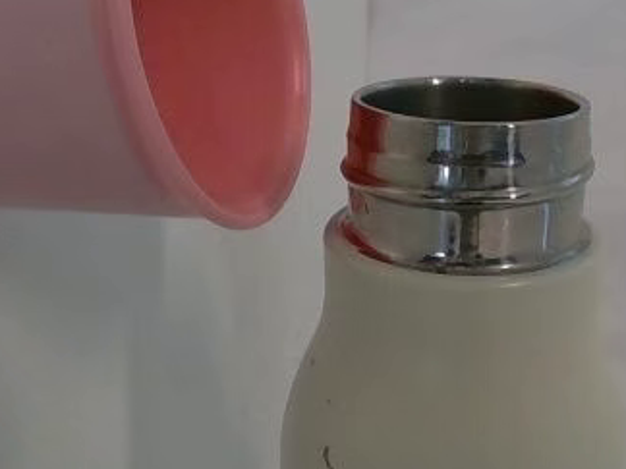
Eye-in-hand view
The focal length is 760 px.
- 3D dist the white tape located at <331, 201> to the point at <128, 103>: no white tape visible
